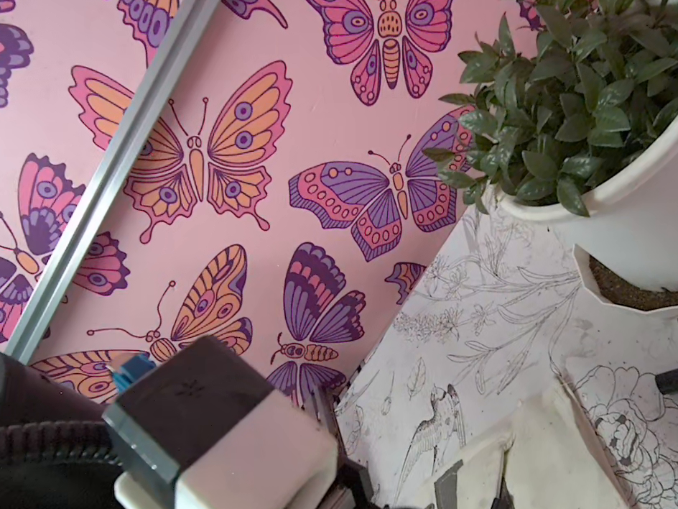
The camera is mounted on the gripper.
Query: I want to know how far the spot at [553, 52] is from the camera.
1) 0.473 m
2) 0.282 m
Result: 2
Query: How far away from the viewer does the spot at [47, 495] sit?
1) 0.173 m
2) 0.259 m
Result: 1
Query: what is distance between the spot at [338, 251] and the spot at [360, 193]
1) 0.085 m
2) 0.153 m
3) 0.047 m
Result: 1
